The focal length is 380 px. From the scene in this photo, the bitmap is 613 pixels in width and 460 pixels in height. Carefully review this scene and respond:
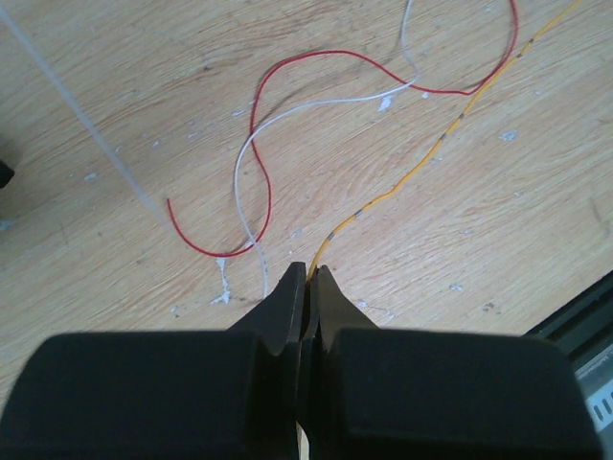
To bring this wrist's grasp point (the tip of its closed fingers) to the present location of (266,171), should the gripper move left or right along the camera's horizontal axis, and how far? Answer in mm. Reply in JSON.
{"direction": "left", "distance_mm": 25}

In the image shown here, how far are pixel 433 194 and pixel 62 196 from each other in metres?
0.290

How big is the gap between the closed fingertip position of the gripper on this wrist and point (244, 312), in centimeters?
16.4

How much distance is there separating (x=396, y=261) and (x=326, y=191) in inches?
3.34

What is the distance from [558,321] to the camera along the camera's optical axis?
13.96 inches

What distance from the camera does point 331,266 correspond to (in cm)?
31.0

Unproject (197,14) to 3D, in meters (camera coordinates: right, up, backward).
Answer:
(-0.081, 0.160, -0.275)

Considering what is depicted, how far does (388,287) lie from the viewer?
1.049 ft

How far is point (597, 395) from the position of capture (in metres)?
0.370

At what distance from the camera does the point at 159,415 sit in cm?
3.0

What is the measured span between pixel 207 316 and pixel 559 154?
34.0 cm

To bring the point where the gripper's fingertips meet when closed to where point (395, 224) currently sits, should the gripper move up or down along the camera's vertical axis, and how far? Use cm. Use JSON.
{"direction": "up", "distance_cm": 2.3}

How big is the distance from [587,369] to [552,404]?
1.433ft

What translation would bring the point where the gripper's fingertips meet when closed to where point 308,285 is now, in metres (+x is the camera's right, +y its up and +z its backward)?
(0.007, 0.001, 0.033)

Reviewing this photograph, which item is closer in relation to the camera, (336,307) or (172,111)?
(336,307)

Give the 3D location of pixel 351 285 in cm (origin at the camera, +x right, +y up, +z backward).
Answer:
(3.8, -4.5, -31.4)

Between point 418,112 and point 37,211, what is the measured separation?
302mm

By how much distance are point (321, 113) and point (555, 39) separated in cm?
22.2

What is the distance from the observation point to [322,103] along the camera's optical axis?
297 mm

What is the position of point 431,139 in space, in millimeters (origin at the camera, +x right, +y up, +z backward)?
(105, 77, -315)

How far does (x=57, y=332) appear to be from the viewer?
27.7 cm

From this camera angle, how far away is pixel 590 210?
1.143 feet

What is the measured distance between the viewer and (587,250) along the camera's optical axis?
1.154ft

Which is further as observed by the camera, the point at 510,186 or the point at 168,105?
the point at 510,186

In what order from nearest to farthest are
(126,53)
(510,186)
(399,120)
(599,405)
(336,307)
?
1. (336,307)
2. (126,53)
3. (399,120)
4. (510,186)
5. (599,405)

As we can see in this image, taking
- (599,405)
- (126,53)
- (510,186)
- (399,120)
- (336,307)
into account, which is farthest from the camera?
(599,405)
